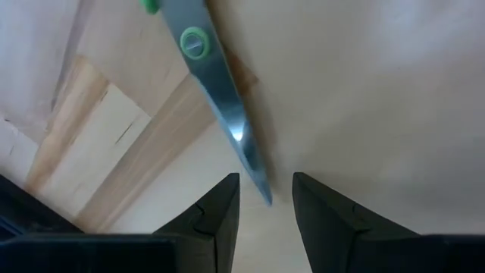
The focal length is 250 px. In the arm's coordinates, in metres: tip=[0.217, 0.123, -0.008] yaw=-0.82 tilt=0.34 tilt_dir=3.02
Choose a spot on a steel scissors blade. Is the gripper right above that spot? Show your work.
Steel scissors blade: pixel (228, 114)
Spot straight below the gripper: (267, 180)
Gap right in the image ≈ -0.017 m
Gap up in the image ≈ 0.032 m
Image right, in the arm's axes = (cos(yaw), sin(yaw)) = (cos(-0.82), sin(-0.82)) = (0.682, -0.731)
Image up, in the arm's axes = (-sin(yaw), cos(yaw)) = (0.731, 0.682)
Move = gap right × image right + gap up × image up = -0.017 × (0.682, -0.731) + 0.032 × (0.731, 0.682) = (0.012, 0.034) m
Goal = tip + move = (0.217, 0.123) + (0.012, 0.034) = (0.229, 0.157) m
Distance to move = √(0.012² + 0.034²) = 0.036 m
Lined up (within 0.02 m)? 0.036 ≥ 0.02, so no
